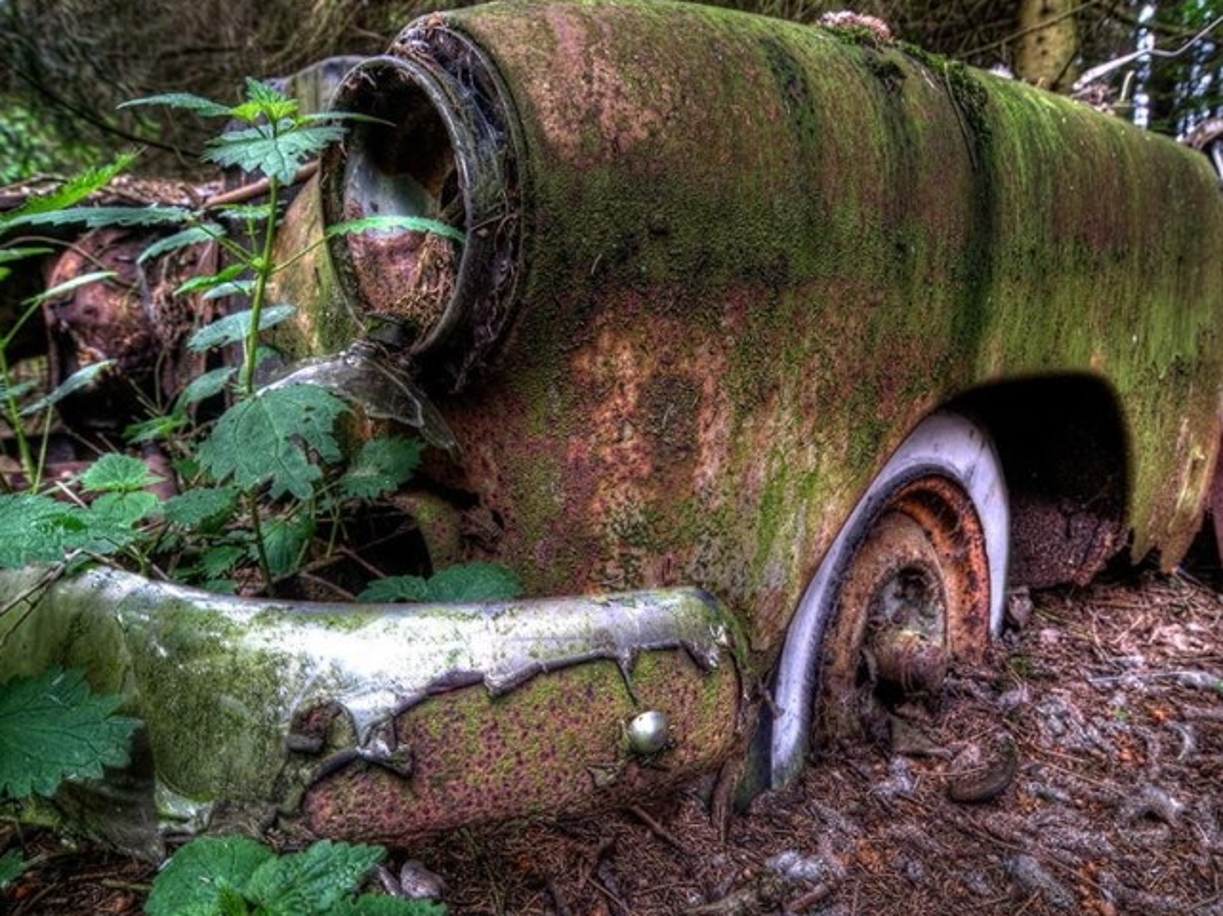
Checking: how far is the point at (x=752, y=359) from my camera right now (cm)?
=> 105.4 cm.
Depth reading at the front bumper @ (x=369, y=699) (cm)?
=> 82.5 cm.
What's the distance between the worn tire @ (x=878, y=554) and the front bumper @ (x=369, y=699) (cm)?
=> 74.1 cm.
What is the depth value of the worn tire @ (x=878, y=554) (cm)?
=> 136.0 cm.
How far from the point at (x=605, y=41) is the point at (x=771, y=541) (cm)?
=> 51.9 cm.
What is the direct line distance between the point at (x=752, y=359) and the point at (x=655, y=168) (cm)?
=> 21.0 cm.
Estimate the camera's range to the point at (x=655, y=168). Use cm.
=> 97.5 cm.
